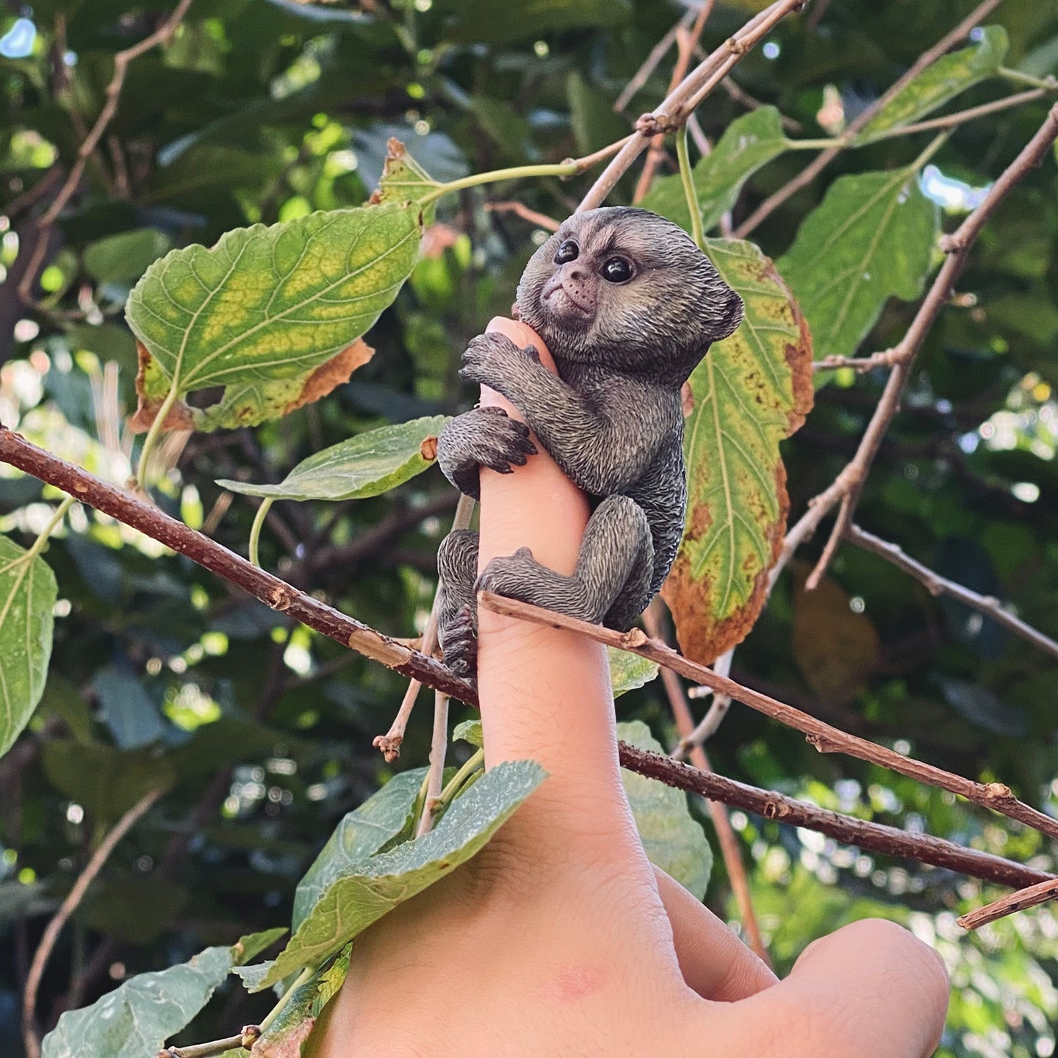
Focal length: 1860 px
| object length the green leaf seen at (738, 458) | 2.9 in |
| the gray monkey figurine seen at (589, 416) tip-to-tip length | 2.7 in |
| the gray monkey figurine seen at (589, 416) distance from viewpoint | 9.9 in |
| the green leaf seen at (738, 458) distance from viewpoint | 13.0 in |
